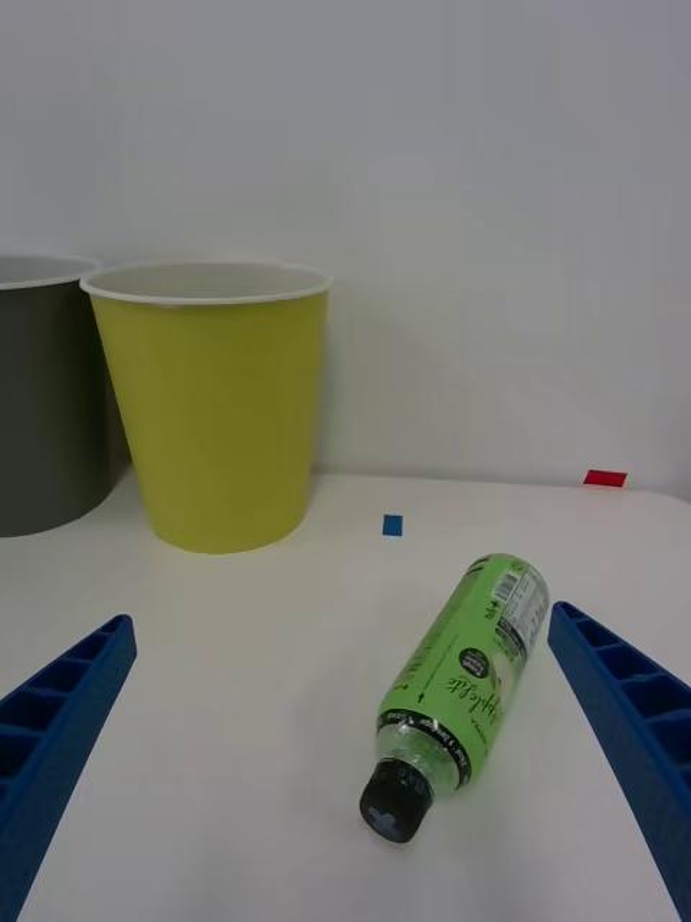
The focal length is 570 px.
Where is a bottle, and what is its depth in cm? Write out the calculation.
Location: (446, 709)
Opposite edges: (398, 674), (501, 720)
Size in the image = √((501 - 398)² + (720 - 674)²) = 113 px
True size ≈ 6.1 cm
Distance = focal length · true size / size in the image = 570 · 6.1 / 113 = 30.8 cm
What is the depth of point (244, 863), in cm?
27.8
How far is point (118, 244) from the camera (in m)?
0.555
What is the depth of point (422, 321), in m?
0.567
